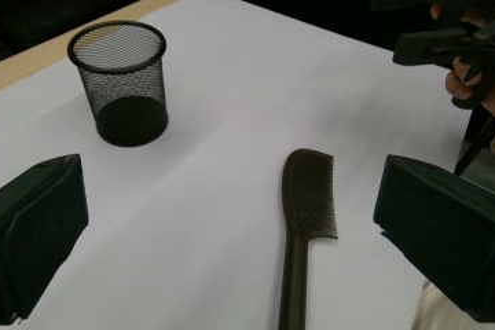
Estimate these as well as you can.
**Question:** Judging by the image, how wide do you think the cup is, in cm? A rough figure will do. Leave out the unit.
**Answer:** 7

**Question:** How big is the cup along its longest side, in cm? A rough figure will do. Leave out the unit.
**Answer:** 13

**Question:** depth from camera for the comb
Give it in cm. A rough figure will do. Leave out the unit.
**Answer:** 28

